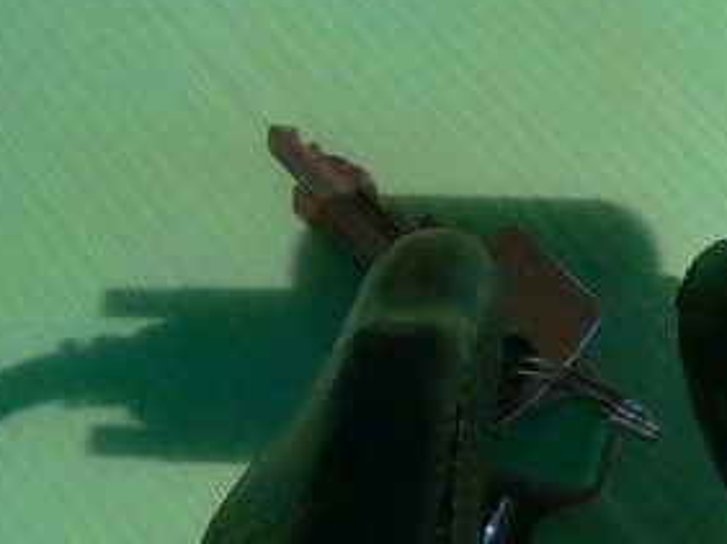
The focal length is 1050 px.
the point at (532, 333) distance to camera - 0.139 meters
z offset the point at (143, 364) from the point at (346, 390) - 0.077 meters
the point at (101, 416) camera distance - 0.156 meters
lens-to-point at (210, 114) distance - 0.161 meters
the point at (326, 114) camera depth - 0.157 meters
